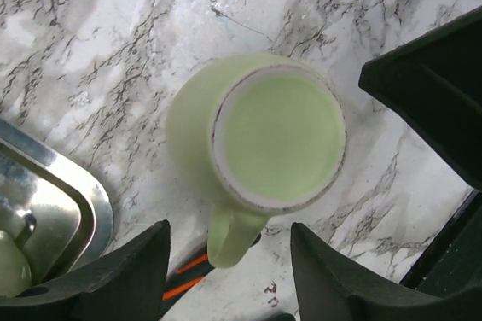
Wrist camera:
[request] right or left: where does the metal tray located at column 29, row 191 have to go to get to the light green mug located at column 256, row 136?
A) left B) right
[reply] B
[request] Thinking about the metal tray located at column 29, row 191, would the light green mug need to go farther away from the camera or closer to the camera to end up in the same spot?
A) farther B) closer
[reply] A
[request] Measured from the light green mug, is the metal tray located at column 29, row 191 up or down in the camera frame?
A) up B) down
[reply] B
